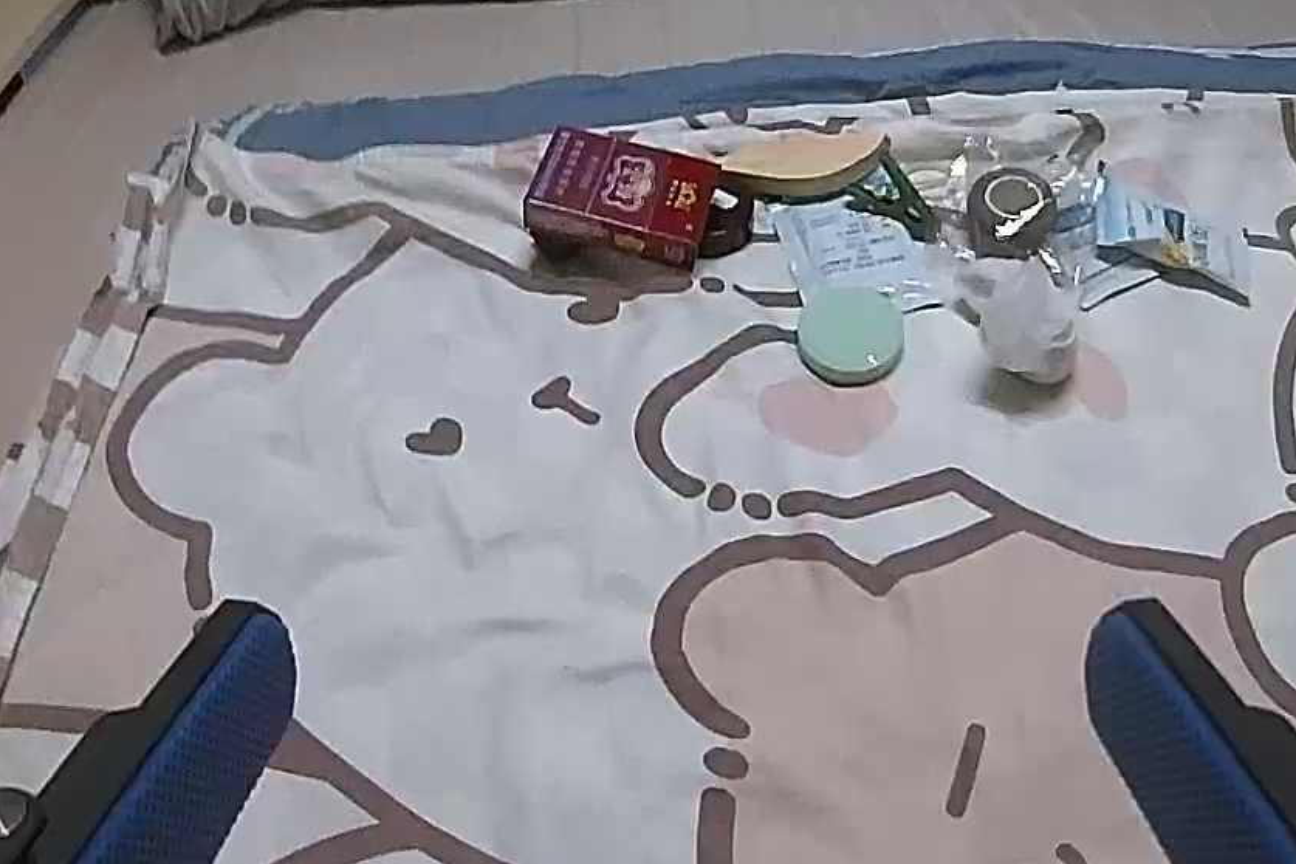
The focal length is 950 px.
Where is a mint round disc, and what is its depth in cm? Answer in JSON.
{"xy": [849, 336], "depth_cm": 43.0}
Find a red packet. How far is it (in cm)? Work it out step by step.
Pixel: (623, 194)
Edge pixels: (531, 178), (707, 220)
Size in the image = √((707 - 531)² + (220 - 178)²) = 181 px
Physical size ≈ 8.9 cm
Depth = focal length · physical size / size in the image = 950 · 8.9 / 181 = 46.7 cm
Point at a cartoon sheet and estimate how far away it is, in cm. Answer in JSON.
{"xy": [534, 672], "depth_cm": 32.8}
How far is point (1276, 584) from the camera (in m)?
0.32
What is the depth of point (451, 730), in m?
0.31
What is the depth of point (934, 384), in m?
0.41
